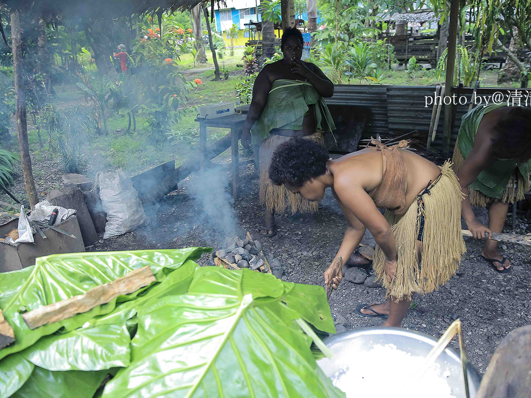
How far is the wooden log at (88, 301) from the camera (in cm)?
114.2
